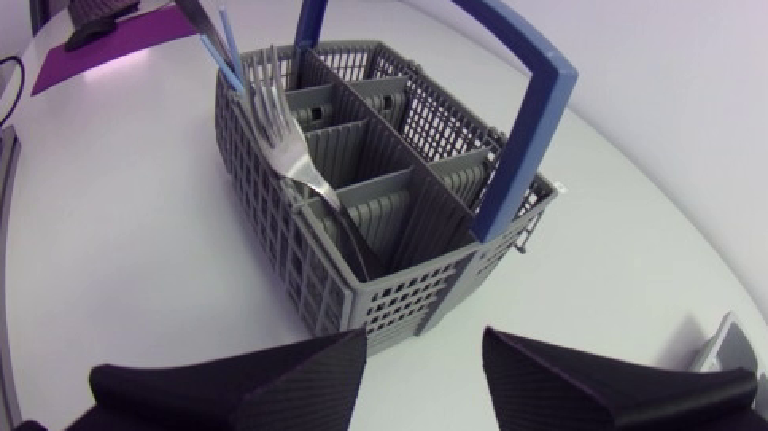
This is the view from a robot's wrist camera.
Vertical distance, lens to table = 239 mm
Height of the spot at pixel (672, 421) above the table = 201 mm
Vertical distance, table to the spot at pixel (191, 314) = 0 mm
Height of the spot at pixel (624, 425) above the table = 197 mm
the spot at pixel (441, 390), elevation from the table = 0 mm
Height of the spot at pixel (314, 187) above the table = 116 mm
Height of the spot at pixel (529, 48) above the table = 207 mm
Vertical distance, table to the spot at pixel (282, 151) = 130 mm
